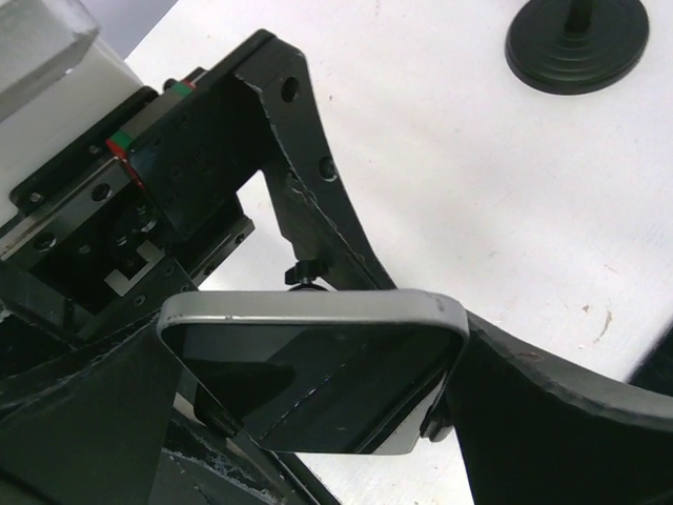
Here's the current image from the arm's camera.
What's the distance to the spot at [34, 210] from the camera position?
Estimated at 12.0 centimeters.
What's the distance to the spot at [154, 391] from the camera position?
Estimated at 11.5 centimeters.
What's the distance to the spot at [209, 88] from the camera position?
Estimated at 12.8 centimeters.
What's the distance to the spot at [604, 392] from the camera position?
Estimated at 7.7 centimeters.
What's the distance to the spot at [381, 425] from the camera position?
Estimated at 15.2 centimeters.
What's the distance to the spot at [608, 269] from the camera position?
Estimated at 35.5 centimeters.
